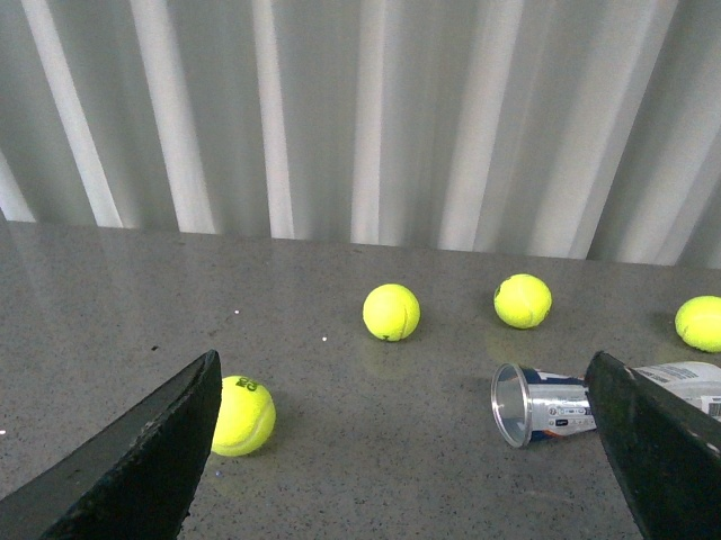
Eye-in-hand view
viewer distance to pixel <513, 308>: 22 inches.
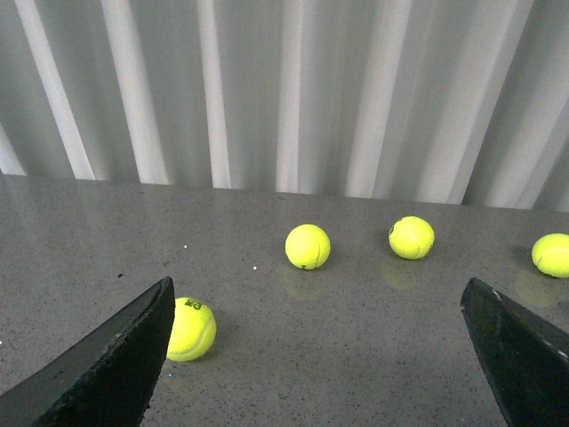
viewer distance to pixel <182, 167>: 30 inches.
